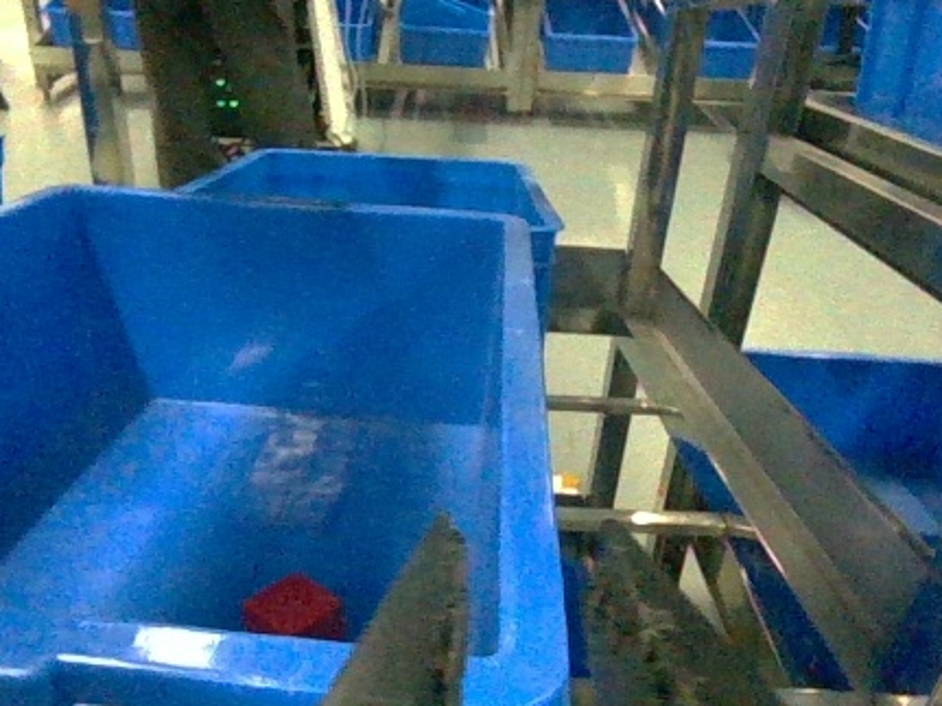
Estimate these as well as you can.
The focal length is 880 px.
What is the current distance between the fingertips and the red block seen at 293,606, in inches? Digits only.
13.6
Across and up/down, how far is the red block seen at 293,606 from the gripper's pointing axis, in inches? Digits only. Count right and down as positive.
(-3.3, 9.9)
